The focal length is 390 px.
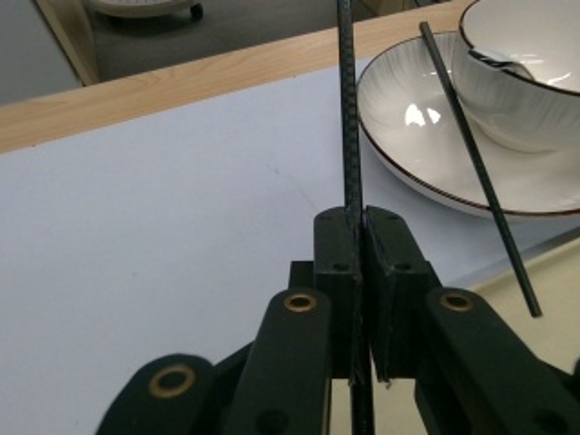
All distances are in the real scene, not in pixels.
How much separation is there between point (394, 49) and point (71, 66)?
4.047 feet

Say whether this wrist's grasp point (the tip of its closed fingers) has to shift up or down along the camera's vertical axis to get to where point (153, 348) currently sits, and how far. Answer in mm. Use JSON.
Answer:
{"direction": "down", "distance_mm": 56}

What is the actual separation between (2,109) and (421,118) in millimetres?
350

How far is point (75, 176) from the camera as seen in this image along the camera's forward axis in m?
0.268

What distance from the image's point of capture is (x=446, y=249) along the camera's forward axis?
21.4 centimetres

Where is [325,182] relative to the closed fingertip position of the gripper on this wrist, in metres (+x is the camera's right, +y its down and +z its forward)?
(0.005, -0.029, 0.138)

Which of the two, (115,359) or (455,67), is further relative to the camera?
(455,67)

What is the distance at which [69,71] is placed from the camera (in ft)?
4.003

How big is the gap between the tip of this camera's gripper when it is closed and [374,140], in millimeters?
126

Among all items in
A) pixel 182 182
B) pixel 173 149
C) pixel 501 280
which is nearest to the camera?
pixel 501 280

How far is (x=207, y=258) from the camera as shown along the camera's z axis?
0.221 metres

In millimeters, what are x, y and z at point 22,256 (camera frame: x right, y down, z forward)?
(-150, 22, 230)

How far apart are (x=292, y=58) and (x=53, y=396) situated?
1.056ft

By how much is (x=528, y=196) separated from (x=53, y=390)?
0.266 meters

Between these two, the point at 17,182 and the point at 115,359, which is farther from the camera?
the point at 17,182

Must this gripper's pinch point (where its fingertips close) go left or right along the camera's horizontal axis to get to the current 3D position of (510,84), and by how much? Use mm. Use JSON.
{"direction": "right", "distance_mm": 94}

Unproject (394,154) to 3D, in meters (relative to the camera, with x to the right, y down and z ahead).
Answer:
(0.067, -0.040, 0.247)

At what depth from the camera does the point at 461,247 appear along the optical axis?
0.213m

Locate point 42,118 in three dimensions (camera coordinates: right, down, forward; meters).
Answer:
(-0.206, -0.083, 0.339)

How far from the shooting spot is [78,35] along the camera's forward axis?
52.62 inches

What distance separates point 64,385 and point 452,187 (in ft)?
0.739

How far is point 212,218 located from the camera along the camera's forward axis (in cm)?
23.8

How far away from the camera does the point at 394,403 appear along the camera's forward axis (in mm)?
166

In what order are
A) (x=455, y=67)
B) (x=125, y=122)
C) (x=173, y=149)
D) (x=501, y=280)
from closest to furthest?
(x=501, y=280), (x=455, y=67), (x=173, y=149), (x=125, y=122)

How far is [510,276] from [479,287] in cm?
1.9

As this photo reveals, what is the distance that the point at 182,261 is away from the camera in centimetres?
22.1

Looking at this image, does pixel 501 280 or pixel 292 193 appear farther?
pixel 292 193
